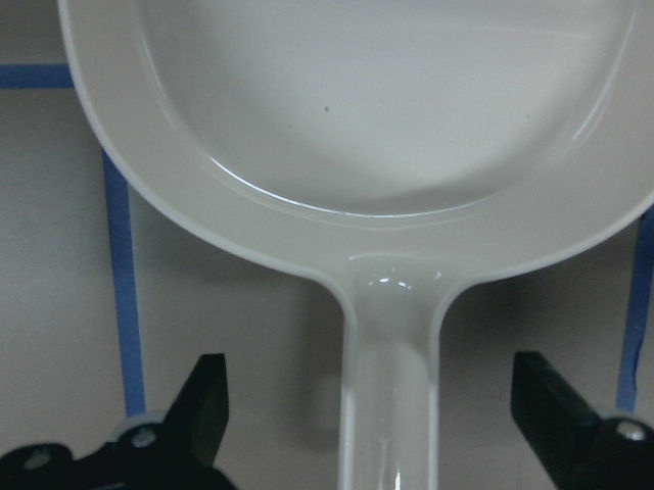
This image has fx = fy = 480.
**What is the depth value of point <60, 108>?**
203mm

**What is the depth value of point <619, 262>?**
223mm

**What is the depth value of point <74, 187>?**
209mm

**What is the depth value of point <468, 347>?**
229mm

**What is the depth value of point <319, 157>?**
206mm

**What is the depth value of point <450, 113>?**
205mm

